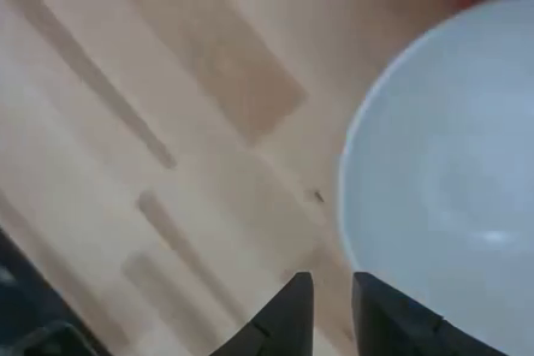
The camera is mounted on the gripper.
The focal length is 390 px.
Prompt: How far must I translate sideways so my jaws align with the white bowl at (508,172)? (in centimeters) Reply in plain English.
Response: 10.7 cm to the right, roughly.

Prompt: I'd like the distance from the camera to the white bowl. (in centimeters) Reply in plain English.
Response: That's 21.4 cm.

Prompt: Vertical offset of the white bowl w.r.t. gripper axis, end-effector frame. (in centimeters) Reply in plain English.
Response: Just 0.4 cm up.

